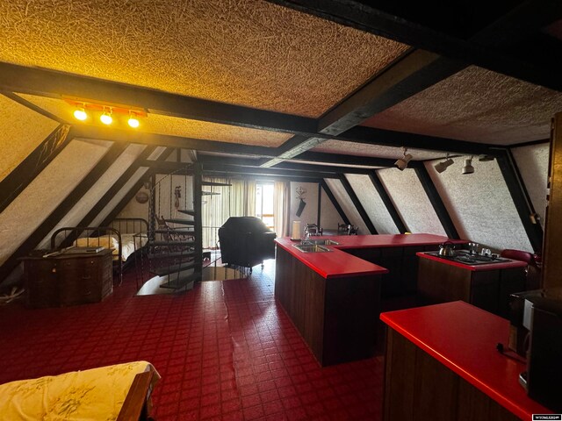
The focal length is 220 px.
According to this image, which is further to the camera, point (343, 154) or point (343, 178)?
point (343, 178)

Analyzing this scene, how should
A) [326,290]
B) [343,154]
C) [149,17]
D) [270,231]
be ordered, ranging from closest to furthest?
[149,17] → [326,290] → [343,154] → [270,231]

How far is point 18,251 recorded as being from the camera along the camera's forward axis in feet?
9.61

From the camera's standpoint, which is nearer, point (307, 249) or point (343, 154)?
point (307, 249)

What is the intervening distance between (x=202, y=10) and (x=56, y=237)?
4544 mm

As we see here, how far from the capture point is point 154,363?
1.96m

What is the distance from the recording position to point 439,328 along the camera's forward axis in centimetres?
111

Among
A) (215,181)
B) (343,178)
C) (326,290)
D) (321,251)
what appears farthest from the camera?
(215,181)

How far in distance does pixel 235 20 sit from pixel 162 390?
94.9 inches

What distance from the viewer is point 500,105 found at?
5.35 ft

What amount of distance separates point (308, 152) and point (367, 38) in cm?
267

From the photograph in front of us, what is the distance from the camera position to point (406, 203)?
15.3ft

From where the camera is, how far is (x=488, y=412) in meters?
0.76

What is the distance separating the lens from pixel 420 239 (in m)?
3.89

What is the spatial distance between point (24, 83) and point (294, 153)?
233cm

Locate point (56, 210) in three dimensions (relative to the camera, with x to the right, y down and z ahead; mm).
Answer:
(-3037, 6, 2959)

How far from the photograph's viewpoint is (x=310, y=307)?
222 centimetres

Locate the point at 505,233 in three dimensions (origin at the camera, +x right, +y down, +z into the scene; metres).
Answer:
(3.46, 0.36, 3.37)

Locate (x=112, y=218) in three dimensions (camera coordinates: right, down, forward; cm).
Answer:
(-401, 20, 521)

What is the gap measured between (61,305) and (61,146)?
84.4 inches

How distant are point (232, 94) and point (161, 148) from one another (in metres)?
4.04

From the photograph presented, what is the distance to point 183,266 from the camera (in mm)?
3746
